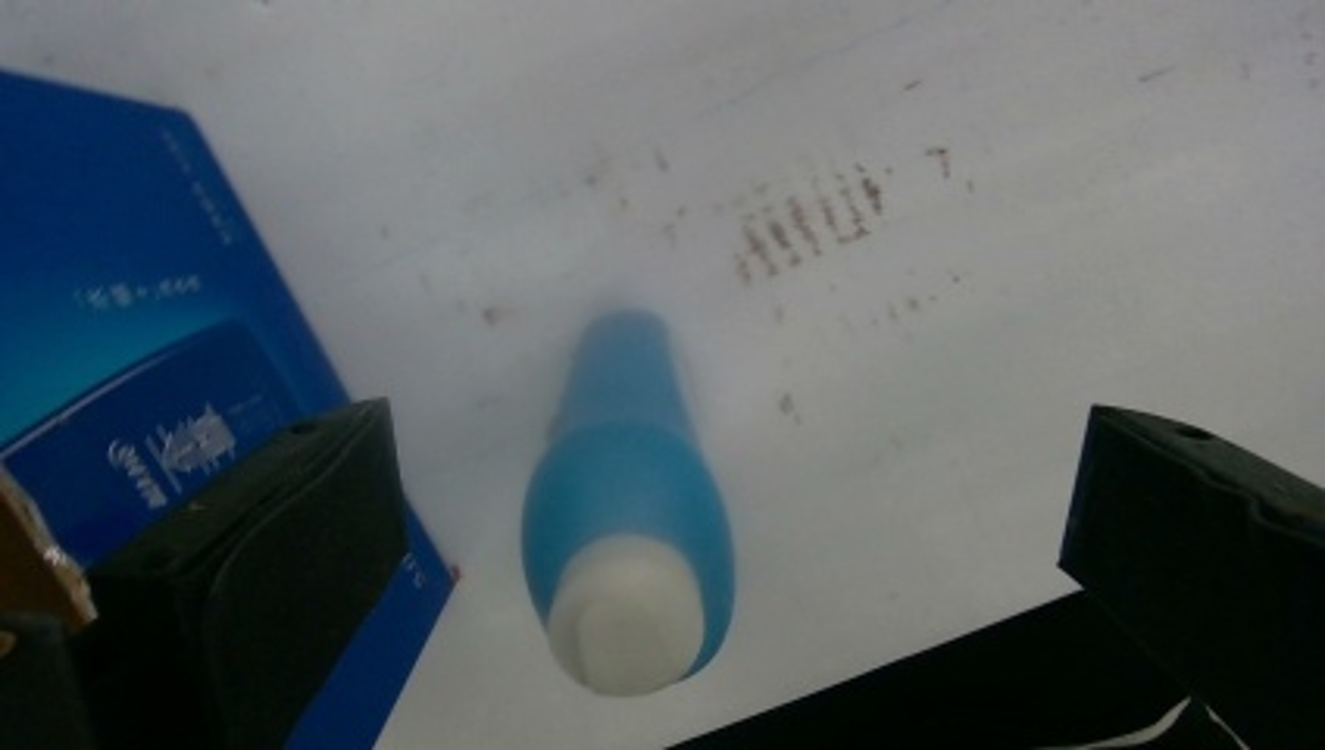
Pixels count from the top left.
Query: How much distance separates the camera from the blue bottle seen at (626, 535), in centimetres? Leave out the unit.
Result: 14.9
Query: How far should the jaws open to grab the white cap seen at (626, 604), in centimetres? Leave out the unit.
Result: 3.1
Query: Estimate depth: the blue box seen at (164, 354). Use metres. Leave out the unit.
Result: 0.217
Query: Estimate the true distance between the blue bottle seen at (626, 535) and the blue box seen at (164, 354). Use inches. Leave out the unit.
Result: 6.8
